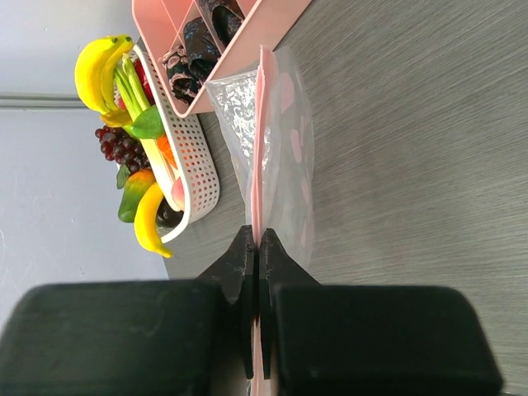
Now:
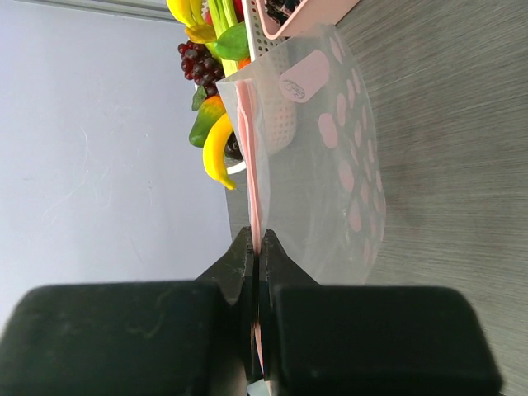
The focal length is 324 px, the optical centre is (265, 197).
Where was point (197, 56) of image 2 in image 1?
[115, 138]
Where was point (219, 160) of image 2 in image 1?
[152, 230]
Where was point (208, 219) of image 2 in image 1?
hidden
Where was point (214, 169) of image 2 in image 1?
[148, 241]
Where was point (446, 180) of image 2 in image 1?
[349, 210]
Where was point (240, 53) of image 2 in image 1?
[156, 132]
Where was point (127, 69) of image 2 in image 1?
[43, 159]
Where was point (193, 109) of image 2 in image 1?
[118, 187]
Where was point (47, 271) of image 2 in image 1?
out of view
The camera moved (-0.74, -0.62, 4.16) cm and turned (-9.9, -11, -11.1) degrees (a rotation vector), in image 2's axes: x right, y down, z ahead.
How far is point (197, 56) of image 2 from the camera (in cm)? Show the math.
Match in image 1: (115, 138)
Lens distortion: small
With the camera's turn undone = (115, 138) rotated by (9.9, 11, 11.1) degrees = (198, 62)
Parallax in y = 62 - 56 = 6 px, too small to triangulate
Depth ≈ 60.9 cm
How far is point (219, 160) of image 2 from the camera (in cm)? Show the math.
Match in image 1: (152, 230)
Lens distortion: small
With the camera's turn undone = (152, 230) rotated by (9.9, 11, 11.1) degrees = (219, 158)
Parallax in y = 158 - 160 = -2 px, too small to triangulate
Depth ≈ 57.3 cm
